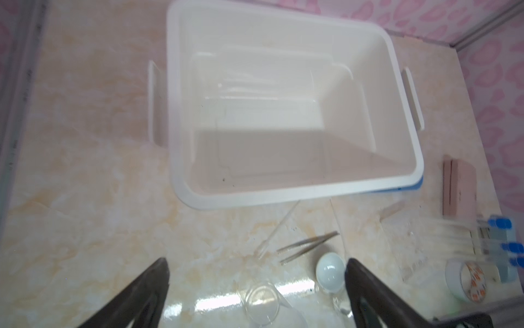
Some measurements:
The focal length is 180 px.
For the bin located at <283, 199> to line up with the gripper, a person would need to move it in this view to the left.
To get the tweezers located at <306, 245> to the position of the bin located at <283, 199>, move it in camera terms 0.073 metres left, 0.118 metres up and 0.172 metres back.
